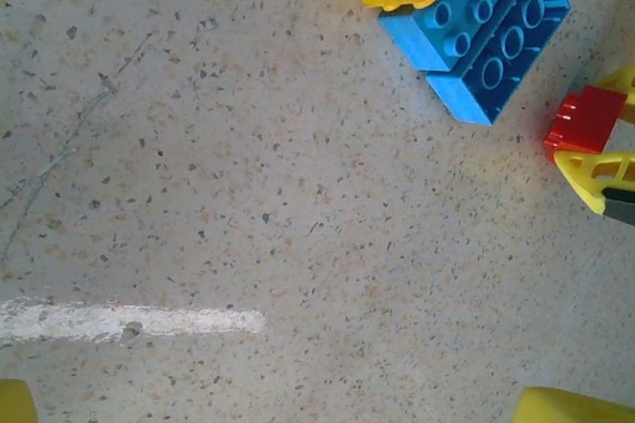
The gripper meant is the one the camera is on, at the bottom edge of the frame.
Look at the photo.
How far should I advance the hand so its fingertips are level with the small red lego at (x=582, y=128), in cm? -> 17.6
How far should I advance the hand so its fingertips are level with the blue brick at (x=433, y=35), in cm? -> 13.2
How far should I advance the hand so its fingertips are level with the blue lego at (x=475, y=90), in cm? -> 14.3
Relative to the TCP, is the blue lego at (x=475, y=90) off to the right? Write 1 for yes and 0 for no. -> 1
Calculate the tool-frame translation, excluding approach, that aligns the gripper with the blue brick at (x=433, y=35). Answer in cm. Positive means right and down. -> 6.1, -5.7
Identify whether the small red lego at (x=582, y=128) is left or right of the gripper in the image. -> right
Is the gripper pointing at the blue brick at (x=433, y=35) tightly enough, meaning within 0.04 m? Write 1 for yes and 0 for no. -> 0
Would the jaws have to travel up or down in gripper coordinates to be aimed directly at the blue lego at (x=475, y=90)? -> up
